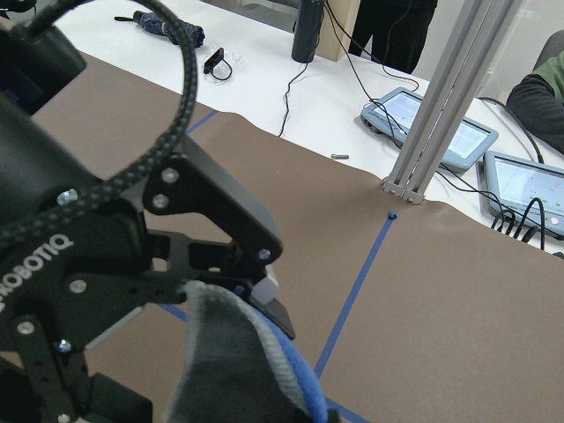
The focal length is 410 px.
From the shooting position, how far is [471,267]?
2.022 ft

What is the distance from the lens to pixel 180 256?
191 mm

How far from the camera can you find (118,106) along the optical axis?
0.789m

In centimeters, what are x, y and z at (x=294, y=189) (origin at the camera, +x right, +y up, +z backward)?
(2.0, 3.4, -68.9)

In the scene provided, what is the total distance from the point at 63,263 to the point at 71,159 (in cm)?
3.9

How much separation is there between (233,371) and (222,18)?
1.441m

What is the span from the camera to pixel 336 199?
2.245 feet

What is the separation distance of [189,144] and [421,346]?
17.98 inches

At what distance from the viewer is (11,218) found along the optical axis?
0.430 ft

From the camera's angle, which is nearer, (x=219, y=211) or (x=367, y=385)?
(x=219, y=211)

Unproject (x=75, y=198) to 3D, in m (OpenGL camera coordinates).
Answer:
(-0.068, 0.004, -0.134)

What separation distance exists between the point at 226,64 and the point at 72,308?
112.9 centimetres

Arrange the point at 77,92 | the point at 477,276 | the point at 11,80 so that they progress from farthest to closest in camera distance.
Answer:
the point at 77,92, the point at 477,276, the point at 11,80

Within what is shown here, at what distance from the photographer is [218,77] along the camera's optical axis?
113.4cm

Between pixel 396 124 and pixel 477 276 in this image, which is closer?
pixel 477 276

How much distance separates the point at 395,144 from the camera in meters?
1.012

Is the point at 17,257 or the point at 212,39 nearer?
the point at 17,257

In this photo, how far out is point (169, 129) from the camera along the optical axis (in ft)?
0.465

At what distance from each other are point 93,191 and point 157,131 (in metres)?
0.659

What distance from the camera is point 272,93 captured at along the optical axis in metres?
1.107

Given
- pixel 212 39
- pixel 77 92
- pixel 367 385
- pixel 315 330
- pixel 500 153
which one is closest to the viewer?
pixel 367 385

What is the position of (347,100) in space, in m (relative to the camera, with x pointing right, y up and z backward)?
(0.180, 0.304, -1.133)

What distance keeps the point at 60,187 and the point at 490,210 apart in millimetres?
893
